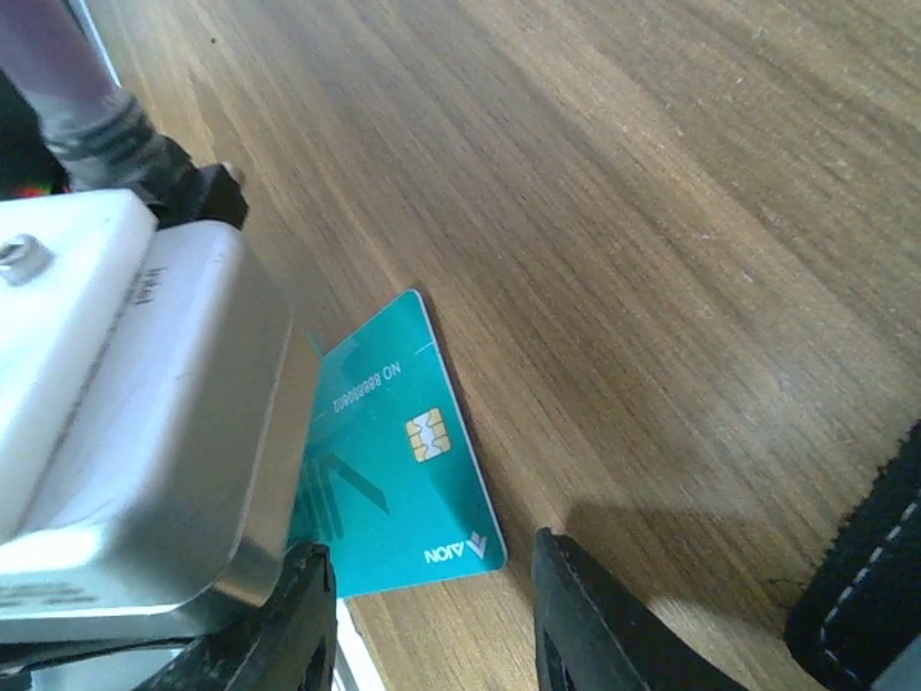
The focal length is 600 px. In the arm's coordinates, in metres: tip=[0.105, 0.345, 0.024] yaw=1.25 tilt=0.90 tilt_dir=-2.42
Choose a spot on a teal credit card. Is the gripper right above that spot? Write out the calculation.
Teal credit card: at (390, 495)
Spot straight below the gripper: (495, 547)
Offset right in the image ≈ -0.029 m
Offset up in the image ≈ 0.004 m
Image right, in the arm's axes = (cos(yaw), sin(yaw)) = (cos(1.25), sin(1.25)) = (0.315, 0.949)
Image up, in the arm's axes = (-sin(yaw), cos(yaw)) = (-0.949, 0.315)
Move = offset right * image right + offset up * image up = -0.029 * (0.315, 0.949) + 0.004 * (-0.949, 0.315) = (-0.013, -0.026) m
Target = tip + move = (0.105, 0.345) + (-0.013, -0.026) = (0.092, 0.319) m
Length of the move = sqrt((-0.013)^2 + (-0.026)^2) = 0.029 m
Lined up (within 0.02 m)? 0.029 >= 0.02, so no
